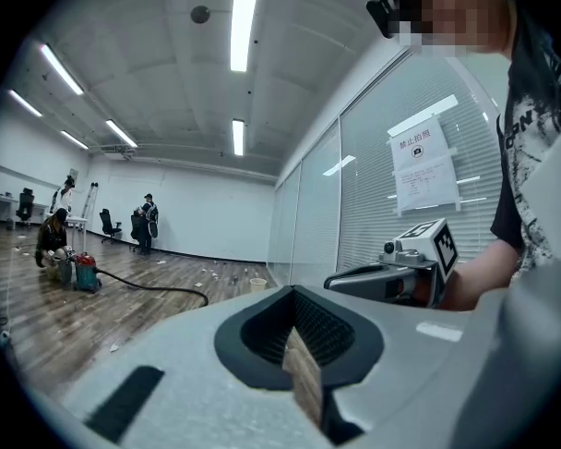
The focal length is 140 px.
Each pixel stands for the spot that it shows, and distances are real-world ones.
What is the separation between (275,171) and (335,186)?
3286 mm

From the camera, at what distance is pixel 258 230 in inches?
166.49

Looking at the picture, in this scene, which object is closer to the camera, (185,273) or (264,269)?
(185,273)

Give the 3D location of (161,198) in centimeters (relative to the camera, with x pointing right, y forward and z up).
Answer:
(-360.0, 348.1, 75.7)

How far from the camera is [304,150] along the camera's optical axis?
2.085 meters

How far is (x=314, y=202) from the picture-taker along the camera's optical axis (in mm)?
1622

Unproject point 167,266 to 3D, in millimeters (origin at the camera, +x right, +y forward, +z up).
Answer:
(-2475, 2566, -928)

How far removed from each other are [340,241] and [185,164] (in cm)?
433.4

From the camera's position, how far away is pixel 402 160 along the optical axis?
1.937ft

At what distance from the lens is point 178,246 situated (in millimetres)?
3620

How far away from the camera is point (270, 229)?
4213 mm

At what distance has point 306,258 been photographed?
1636 mm

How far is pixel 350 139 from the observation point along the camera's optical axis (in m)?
1.047

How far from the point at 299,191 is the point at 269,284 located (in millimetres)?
1927

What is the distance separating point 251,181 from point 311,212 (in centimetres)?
310.1

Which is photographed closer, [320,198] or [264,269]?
[320,198]

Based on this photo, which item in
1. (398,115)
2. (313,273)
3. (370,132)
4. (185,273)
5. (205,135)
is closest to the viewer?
(398,115)

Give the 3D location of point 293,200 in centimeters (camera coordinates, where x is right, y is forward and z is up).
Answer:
(23.1, 239.1, 42.5)

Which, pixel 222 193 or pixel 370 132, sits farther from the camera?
pixel 222 193

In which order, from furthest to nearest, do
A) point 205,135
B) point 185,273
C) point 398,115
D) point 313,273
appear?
1. point 205,135
2. point 185,273
3. point 313,273
4. point 398,115

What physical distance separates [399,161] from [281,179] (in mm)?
2995

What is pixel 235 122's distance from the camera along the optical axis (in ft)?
6.531

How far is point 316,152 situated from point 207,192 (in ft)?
11.285
